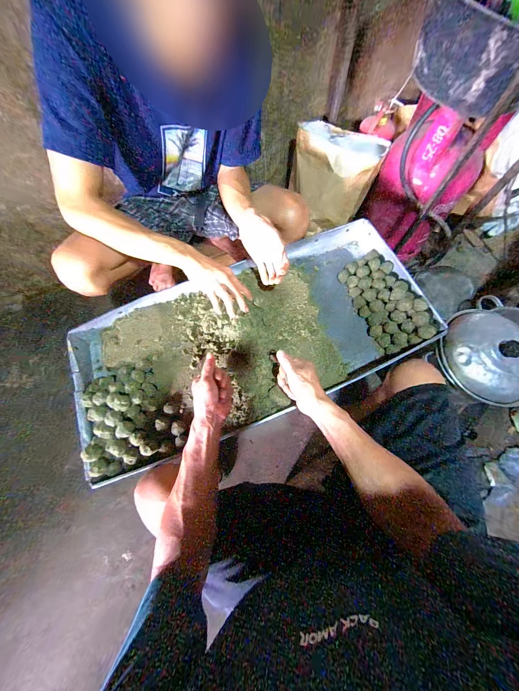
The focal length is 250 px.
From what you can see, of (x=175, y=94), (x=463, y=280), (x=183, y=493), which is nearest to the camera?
(x=183, y=493)

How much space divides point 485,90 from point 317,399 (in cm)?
77.0

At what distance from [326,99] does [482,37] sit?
496mm

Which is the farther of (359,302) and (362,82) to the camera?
(362,82)

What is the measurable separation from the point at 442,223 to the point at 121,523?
1536 mm

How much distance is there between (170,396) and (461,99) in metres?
0.955

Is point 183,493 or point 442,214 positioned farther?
point 442,214

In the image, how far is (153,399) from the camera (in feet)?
1.764

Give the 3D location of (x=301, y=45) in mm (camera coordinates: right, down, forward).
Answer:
(126, -901, 749)

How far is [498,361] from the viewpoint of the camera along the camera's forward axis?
0.615 m

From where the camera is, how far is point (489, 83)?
1.749 feet

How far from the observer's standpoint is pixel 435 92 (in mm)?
606

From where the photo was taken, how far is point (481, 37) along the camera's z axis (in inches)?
19.13

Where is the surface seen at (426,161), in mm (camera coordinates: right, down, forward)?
(495, -545, 738)

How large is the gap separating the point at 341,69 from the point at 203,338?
38.04 inches

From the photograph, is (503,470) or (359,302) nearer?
(359,302)

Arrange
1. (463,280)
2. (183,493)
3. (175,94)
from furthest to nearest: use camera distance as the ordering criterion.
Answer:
1. (463,280)
2. (175,94)
3. (183,493)

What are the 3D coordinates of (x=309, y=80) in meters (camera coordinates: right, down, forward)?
(0.164, -0.872, 0.820)

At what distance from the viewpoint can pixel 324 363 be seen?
555 millimetres

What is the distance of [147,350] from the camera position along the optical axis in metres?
0.593

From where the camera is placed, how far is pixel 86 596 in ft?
2.505

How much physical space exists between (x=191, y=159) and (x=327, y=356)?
576mm

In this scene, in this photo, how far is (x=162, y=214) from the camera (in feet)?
2.253
